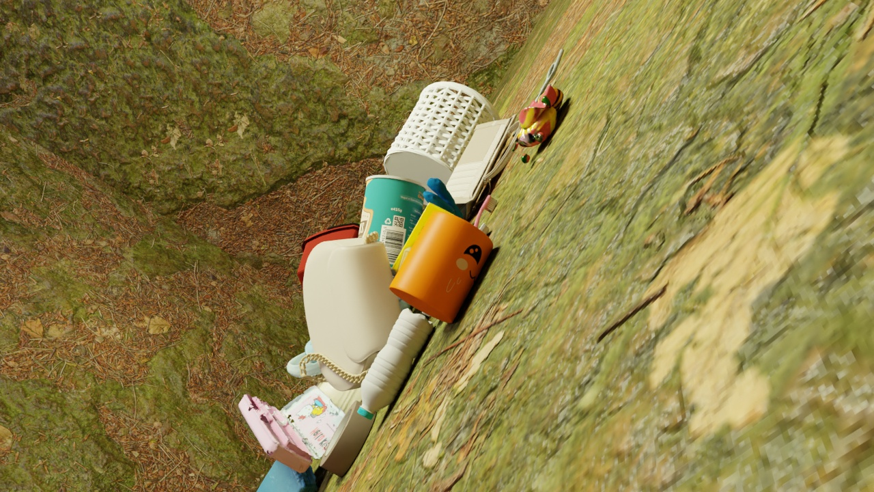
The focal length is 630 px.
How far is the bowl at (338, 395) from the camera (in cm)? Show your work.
Edge pixels: (316, 385), (360, 393)
True span parallel to the image plane ≈ 7.9 cm
Span in pixels = √((360 - 316)² + (393 - 385)²) = 45 px
Distance = focal length · true span / span in pixels = 630 · 7.9 / 45 = 110.6 cm
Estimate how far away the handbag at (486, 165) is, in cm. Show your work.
Edge pixels: (514, 115), (464, 213)
True span parallel to the image plane ≈ 17.5 cm
Span in pixels = √((514 - 464)² + (213 - 115)²) = 110 px
Distance = focal length · true span / span in pixels = 630 · 17.5 / 110 = 100.2 cm
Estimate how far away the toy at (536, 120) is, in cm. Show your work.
Edge pixels: (547, 85), (532, 146)
True span parallel to the image plane ≈ 7.7 cm
Span in pixels = √((547 - 532)² + (146 - 85)²) = 63 px
Distance = focal length · true span / span in pixels = 630 · 7.7 / 63 = 77.0 cm
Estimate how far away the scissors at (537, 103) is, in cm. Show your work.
Edge pixels: (560, 48), (540, 142)
True span parallel to the image plane ≈ 15.3 cm
Span in pixels = √((560 - 540)² + (142 - 48)²) = 96 px
Distance = focal length · true span / span in pixels = 630 · 15.3 / 96 = 100.4 cm
